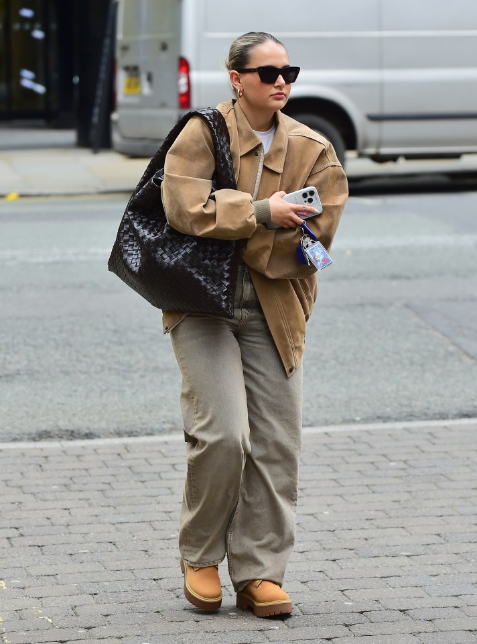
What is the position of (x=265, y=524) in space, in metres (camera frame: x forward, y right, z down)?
(7.11, 0.09, 0.63)

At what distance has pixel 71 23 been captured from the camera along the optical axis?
151ft

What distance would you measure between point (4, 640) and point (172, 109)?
65.0 feet

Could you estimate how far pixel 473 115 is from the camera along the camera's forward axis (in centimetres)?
2700

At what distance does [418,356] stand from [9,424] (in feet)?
10.9

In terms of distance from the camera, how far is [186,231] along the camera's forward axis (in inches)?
260

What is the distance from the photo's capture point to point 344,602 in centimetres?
731

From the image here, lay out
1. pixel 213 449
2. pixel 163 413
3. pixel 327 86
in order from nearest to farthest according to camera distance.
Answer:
pixel 213 449 → pixel 163 413 → pixel 327 86

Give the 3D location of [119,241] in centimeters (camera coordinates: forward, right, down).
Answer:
(704, -37, -25)

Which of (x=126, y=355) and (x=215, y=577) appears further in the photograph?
(x=126, y=355)

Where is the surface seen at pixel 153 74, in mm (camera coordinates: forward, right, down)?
(27203, -1016, -2961)

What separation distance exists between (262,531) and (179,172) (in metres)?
1.21

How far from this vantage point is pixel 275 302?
6988 mm

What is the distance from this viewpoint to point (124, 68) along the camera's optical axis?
2906 centimetres

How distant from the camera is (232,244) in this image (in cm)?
673

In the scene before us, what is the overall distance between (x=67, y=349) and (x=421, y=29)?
13408mm

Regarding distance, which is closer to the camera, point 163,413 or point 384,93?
point 163,413

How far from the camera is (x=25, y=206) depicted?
83.9 ft

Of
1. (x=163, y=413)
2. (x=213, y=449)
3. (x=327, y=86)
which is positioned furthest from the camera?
(x=327, y=86)

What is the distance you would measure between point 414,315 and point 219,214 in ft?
30.1

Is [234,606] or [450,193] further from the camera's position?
[450,193]

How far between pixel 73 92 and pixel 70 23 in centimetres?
154

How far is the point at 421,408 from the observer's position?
39.2ft
